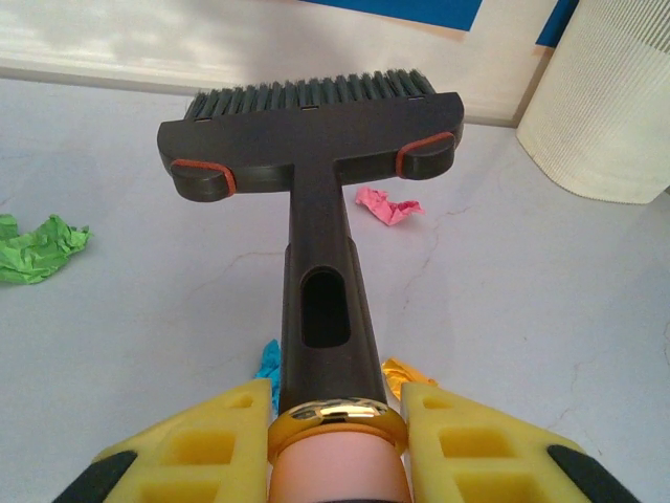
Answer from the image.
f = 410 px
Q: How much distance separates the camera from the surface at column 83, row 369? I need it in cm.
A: Estimated at 27.2 centimetres.
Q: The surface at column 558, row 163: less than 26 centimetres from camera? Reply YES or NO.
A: NO
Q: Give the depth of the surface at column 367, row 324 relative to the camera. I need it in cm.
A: Looks like 10.5 centimetres.
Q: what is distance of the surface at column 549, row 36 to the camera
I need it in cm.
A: Roughly 64.3 centimetres from the viewpoint.
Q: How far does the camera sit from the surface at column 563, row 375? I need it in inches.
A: Roughly 14.1 inches.
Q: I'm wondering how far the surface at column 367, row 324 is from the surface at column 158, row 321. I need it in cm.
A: I'd say 25.1 centimetres.
